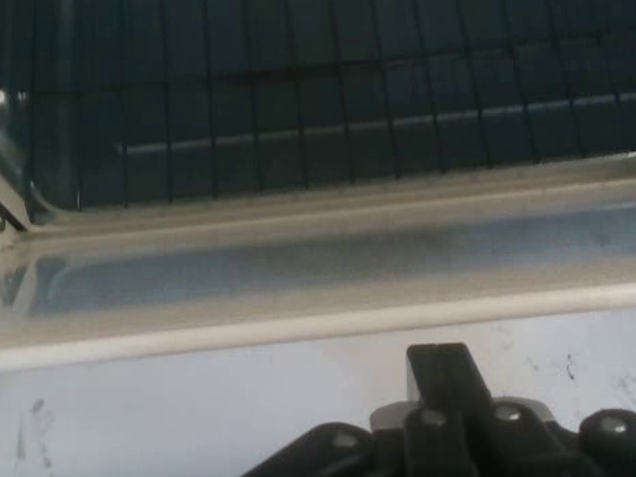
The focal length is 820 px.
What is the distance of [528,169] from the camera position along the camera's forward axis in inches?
16.85

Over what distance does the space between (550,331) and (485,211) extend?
0.225ft

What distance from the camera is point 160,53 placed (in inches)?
18.22

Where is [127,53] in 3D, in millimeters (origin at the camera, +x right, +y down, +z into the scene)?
(-106, -103, 461)

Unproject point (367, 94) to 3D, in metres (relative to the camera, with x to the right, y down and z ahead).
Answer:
(0.027, -0.079, 0.452)

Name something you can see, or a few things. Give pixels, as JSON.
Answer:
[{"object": "handle", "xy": [266, 318]}]

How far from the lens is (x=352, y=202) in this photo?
41.9 cm

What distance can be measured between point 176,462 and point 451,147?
0.214 meters

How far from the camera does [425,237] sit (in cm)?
42.0

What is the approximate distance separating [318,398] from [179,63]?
0.201 metres

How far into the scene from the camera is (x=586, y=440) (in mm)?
136

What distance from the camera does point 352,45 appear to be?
0.462m

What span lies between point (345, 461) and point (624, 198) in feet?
1.121

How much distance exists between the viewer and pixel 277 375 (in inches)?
16.29

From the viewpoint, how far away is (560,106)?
446 mm
